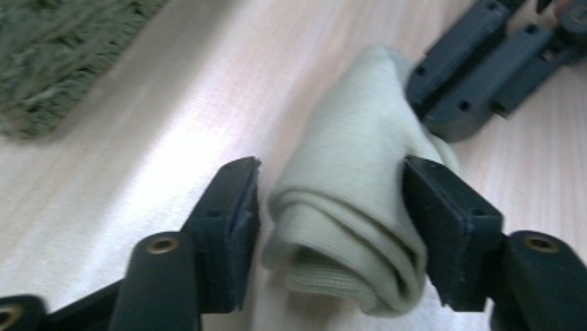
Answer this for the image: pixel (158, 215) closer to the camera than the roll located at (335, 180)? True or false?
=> False.
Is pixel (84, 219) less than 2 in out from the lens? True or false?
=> False.
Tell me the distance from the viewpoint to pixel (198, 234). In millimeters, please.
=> 68 mm.
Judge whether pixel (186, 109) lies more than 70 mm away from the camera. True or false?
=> True.
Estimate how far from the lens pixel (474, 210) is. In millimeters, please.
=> 66 mm.
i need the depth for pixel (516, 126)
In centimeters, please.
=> 14.9 cm.
